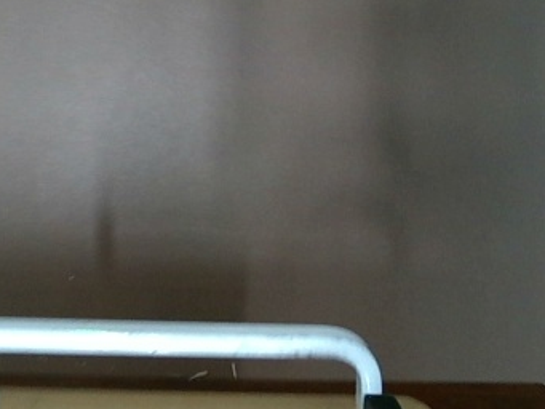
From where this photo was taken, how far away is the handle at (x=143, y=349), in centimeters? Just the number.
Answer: 22.3
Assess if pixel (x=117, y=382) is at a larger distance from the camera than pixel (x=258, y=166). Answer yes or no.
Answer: no
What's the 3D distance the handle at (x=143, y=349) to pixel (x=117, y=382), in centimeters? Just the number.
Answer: 2.8
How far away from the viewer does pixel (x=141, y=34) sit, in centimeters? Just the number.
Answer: 33.0
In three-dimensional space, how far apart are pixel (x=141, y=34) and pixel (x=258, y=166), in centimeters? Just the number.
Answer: 9.7
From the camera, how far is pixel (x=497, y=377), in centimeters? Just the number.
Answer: 38.4
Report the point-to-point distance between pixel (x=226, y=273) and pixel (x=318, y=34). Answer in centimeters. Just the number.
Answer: 14.5
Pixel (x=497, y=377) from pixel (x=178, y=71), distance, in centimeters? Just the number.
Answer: 26.0
